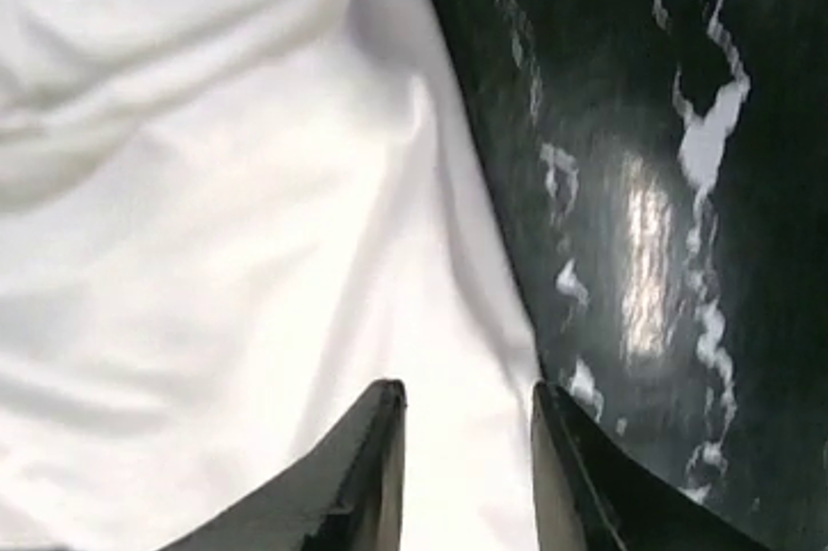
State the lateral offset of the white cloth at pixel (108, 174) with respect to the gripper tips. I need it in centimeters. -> 10.0 centimeters left
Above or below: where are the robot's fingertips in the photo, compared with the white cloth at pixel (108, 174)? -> below
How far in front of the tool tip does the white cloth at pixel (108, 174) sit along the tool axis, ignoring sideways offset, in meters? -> 0.102 meters
